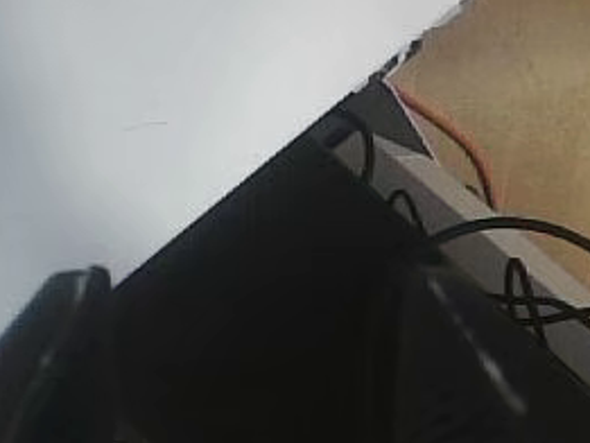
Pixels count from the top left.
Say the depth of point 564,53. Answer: 1.40 m
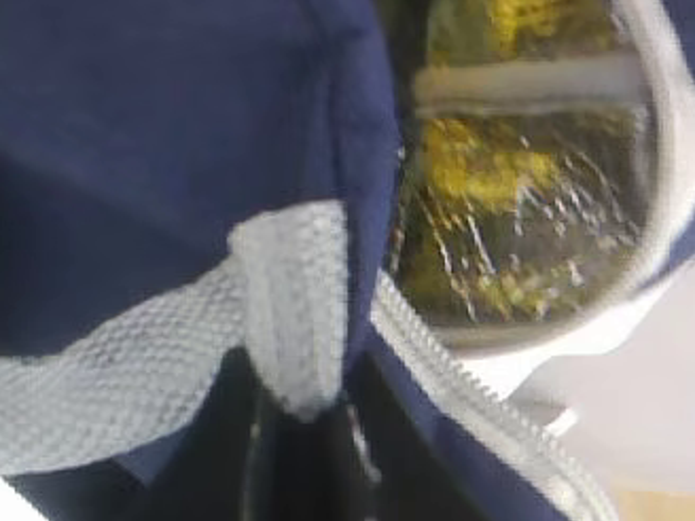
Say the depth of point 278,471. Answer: 0.10 m
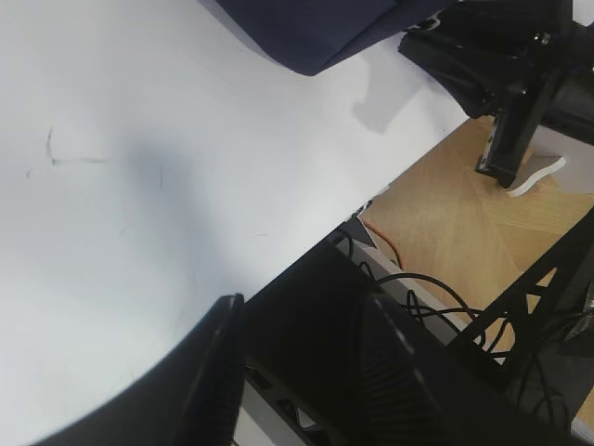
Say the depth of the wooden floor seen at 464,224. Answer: 1.44 m
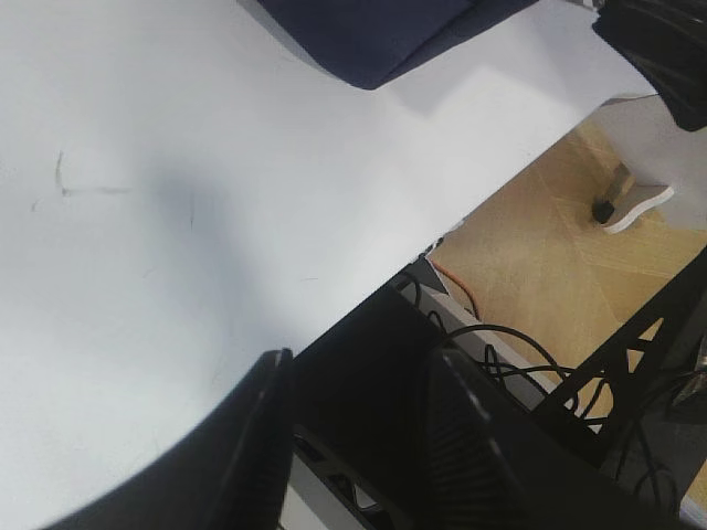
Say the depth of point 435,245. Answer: 0.38 m
